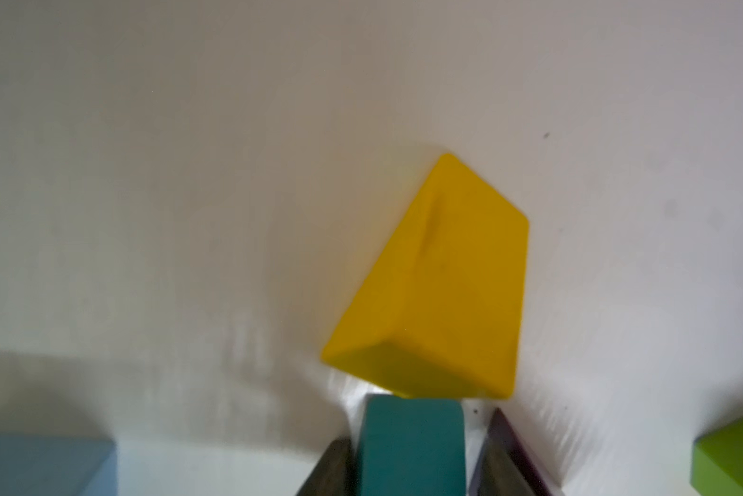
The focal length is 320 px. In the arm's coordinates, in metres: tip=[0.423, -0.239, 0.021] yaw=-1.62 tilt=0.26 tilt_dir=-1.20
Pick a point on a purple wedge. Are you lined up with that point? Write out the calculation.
Purple wedge: at (517, 452)
Where the gripper would land: (412, 444)
Error right in the picture ≈ 0.028 m
Error up in the picture ≈ 0.004 m
Picture right, in the arm's axes = (cos(yaw), sin(yaw)) = (cos(-1.62), sin(-1.62)) = (-0.049, -0.999)
Picture up, in the arm's axes = (-sin(yaw), cos(yaw)) = (0.999, -0.049)
Move = error right · picture right + error up · picture up = 0.028 · (-0.049, -0.999) + 0.004 · (0.999, -0.049) = (0.003, -0.028) m
New position = tip + move = (0.423, -0.239) + (0.003, -0.028) = (0.426, -0.267) m
Distance to move = √(0.003² + (-0.028)²) = 0.028 m
Lined up (within 0.02 m)? 0.028 ≥ 0.02, so no
